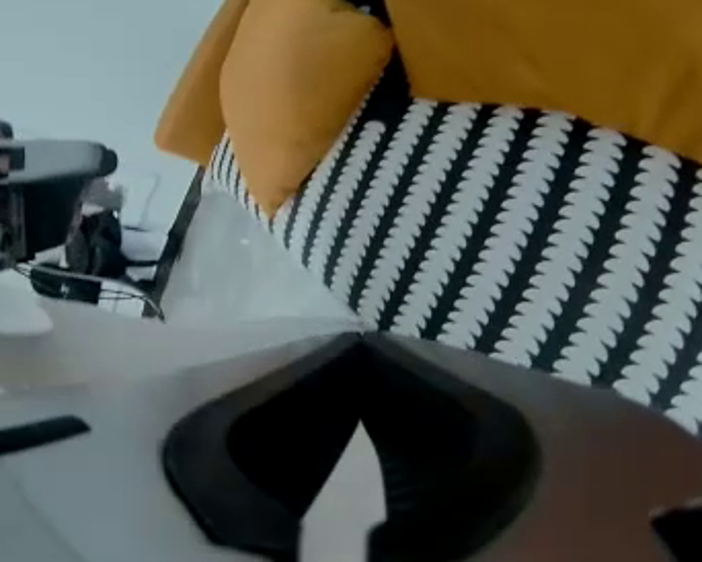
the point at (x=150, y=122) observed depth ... 118.3cm
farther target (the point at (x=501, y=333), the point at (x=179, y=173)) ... the point at (x=179, y=173)
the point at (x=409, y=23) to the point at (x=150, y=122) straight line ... 141.3cm
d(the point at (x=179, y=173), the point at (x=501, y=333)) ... 164.9cm
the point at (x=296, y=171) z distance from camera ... 52.5cm
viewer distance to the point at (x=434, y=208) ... 38.4cm
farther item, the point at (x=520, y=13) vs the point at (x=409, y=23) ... the point at (x=409, y=23)
